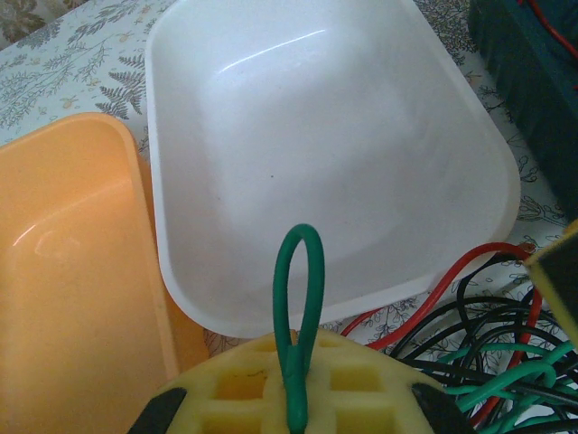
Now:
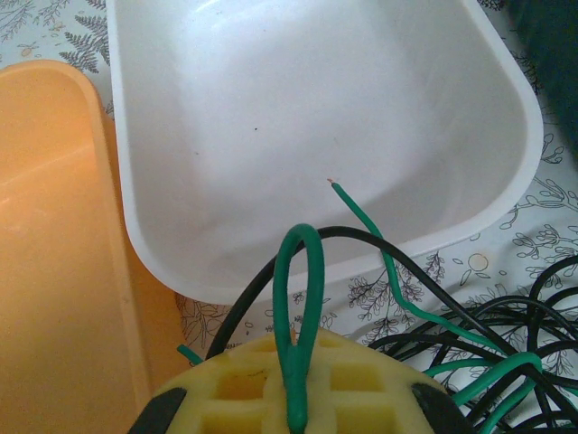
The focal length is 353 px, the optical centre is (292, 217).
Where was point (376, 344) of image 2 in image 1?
hidden
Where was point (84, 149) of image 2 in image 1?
[117, 185]
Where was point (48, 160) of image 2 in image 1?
[86, 195]
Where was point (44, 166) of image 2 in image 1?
[83, 201]
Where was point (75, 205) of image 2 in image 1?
[109, 233]
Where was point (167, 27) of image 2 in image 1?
[188, 79]
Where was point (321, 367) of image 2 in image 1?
on the gripper
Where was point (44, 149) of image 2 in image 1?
[84, 186]
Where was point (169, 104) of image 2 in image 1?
[191, 143]
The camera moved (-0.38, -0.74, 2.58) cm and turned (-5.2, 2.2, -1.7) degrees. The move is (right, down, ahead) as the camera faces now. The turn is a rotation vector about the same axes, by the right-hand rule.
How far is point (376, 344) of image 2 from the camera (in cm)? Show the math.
Match in image 1: hidden, so can't triangulate
Depth by eye ≈ 16.4 cm
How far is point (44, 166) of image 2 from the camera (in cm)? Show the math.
Match in image 1: (83, 201)
Lens distortion: small
Without the rotation = (83, 201) rotated by (5.2, -2.2, 1.7) degrees = (63, 161)
Shift in x = 63 − 44 = 19 px
Pixels from centre = 63 − 292 = -229 px
Depth = (focal length × move right − pixels from centre × move ahead) / shift = (353 × (-0.38) − (-229) × 2.58) / 19 = (-134.14 − (-590.82)) / 19 = 456.68 / 19 = 24.0 cm
